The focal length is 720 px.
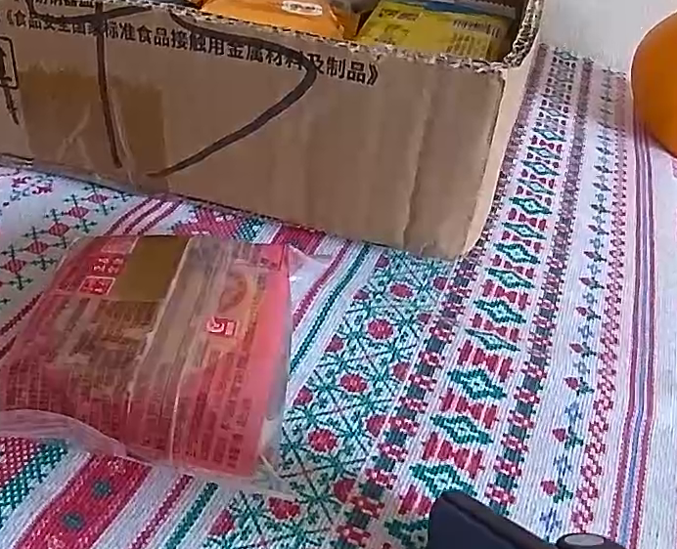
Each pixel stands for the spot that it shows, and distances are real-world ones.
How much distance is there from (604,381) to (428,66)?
103 mm

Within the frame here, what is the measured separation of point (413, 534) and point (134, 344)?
0.251ft

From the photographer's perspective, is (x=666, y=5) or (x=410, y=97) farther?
(x=666, y=5)

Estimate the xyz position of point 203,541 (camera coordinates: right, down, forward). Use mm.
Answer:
(-28, 57, 147)

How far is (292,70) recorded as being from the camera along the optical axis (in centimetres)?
19.5

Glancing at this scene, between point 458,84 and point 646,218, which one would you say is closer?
point 458,84

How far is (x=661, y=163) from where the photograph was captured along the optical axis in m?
0.339

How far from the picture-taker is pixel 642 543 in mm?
164

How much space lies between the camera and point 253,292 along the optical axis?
178mm

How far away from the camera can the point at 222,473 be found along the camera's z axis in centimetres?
14.6

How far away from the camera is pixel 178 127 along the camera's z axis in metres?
0.218

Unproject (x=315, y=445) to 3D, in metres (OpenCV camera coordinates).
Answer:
(-0.005, 0.041, 0.174)

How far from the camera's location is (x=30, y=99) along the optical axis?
22.6 cm

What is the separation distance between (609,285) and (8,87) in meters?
0.220

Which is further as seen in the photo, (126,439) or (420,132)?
(420,132)

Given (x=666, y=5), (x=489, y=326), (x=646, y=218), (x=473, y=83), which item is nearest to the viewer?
(x=473, y=83)

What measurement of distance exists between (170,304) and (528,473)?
0.099 meters

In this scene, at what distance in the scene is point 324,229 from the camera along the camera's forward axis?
228 millimetres

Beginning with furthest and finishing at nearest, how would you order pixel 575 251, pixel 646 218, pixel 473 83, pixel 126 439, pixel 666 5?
pixel 666 5
pixel 646 218
pixel 575 251
pixel 473 83
pixel 126 439

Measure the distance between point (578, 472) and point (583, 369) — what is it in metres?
0.039

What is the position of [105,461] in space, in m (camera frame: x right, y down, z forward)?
(-0.053, 0.043, 0.158)

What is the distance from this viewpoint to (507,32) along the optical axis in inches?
13.33
